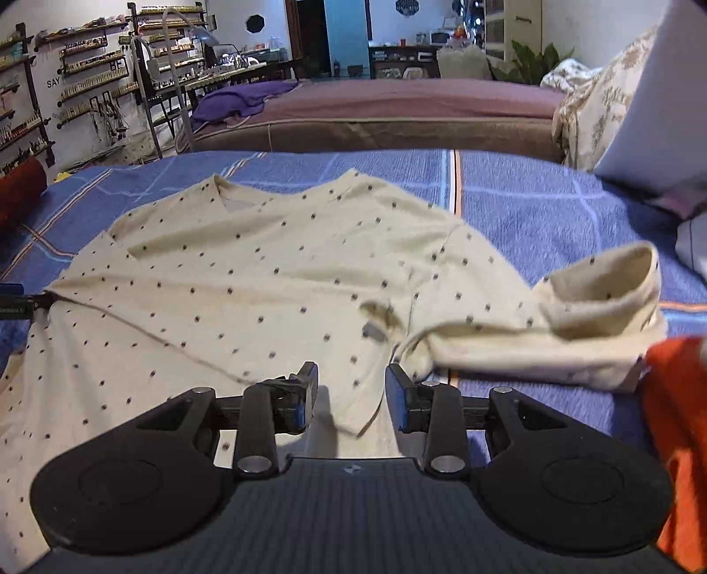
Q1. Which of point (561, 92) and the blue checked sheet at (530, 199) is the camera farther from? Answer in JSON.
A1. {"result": "point (561, 92)"}

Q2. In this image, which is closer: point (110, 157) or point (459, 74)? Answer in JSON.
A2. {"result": "point (459, 74)"}

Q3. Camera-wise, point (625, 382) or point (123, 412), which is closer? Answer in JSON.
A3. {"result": "point (625, 382)"}

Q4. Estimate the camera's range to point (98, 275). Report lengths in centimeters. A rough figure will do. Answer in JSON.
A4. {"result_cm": 28}

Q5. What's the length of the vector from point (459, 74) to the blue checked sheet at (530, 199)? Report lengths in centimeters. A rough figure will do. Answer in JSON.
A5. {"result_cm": 213}

